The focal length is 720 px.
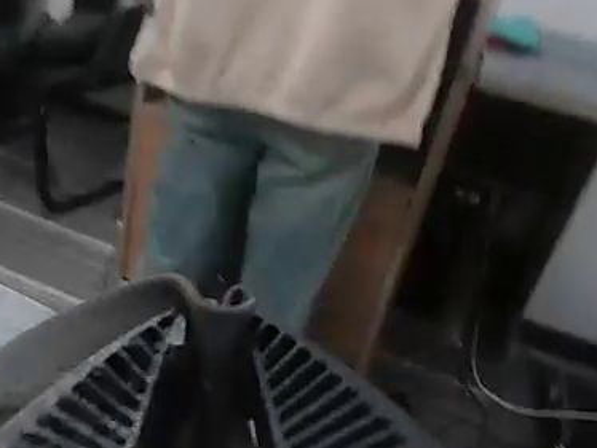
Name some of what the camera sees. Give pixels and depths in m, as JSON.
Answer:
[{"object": "person", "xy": [316, 15], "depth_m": 0.818}]

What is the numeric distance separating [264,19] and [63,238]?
1.159 metres

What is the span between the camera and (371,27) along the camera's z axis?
824 millimetres

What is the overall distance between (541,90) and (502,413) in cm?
71.7

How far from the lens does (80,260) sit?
1767mm

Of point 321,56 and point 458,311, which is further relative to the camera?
point 458,311

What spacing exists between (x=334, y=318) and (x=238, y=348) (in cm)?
121.5

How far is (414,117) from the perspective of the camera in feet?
2.937

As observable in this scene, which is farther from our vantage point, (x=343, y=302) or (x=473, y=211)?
(x=473, y=211)

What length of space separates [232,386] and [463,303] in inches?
63.07

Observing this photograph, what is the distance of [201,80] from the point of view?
2.935 ft

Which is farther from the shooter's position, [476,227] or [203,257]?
[476,227]

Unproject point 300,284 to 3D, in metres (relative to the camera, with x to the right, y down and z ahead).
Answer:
(0.003, 0.085, 1.017)

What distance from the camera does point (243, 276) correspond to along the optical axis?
3.443 feet

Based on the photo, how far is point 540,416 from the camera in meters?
1.602

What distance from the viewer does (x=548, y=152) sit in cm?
147.6

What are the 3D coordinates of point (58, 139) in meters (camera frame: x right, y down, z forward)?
(-0.737, -0.259, 2.181)

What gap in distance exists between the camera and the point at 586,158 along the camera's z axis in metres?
1.471
